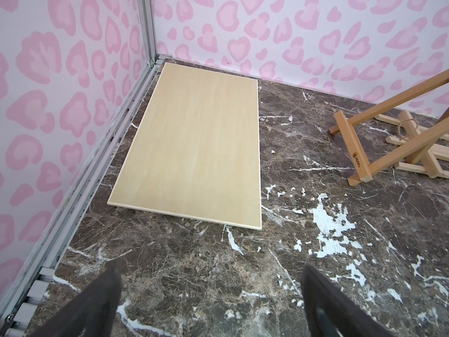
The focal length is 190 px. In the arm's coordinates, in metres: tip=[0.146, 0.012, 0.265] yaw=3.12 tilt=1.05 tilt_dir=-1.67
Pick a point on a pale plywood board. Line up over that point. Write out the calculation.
Pale plywood board: pixel (189, 173)
Spot straight below the gripper: (189, 292)
Gap right in the picture ≈ -0.014 m
Gap up in the picture ≈ 0.209 m
Picture right, in the arm's axes = (cos(yaw), sin(yaw)) = (cos(3.12), sin(3.12)) = (-1.000, 0.022)
Picture up, in the arm's axes = (-sin(yaw), cos(yaw)) = (-0.022, -1.000)
Move = gap right × picture right + gap up × picture up = -0.014 × (-1.000, 0.022) + 0.209 × (-0.022, -1.000) = (0.009, -0.209) m
Goal = tip + move = (0.146, 0.012) + (0.009, -0.209) = (0.155, -0.197) m
Distance to move = √(0.009² + (-0.209)²) = 0.209 m
Lined up before the move (within 0.02 m)? 0.209 ≥ 0.02, so no
